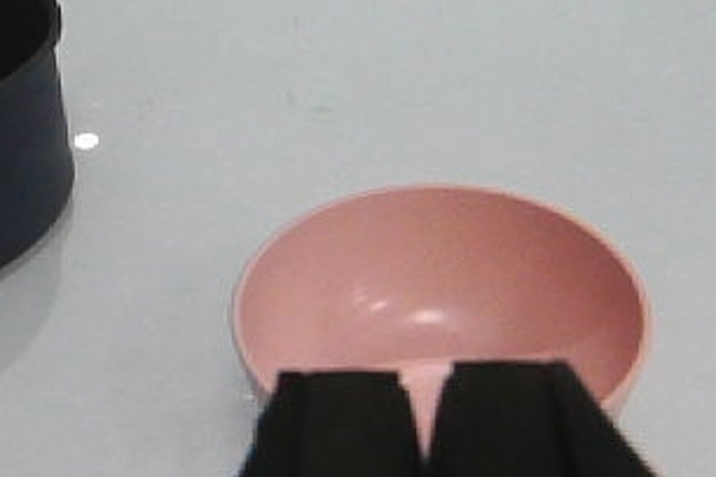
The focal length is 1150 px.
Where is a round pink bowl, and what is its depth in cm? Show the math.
Pixel: (412, 281)
Edges: (236, 345), (635, 276)
Apparent size = √((635 − 236)² + (345 − 276)²) = 405 px
True size ≈ 13.7 cm
Depth = focal length × true size ÷ apparent size = 1150 × 13.7 ÷ 405 = 38.9 cm
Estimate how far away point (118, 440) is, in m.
0.396
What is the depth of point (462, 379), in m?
0.112
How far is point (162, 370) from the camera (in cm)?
42.6
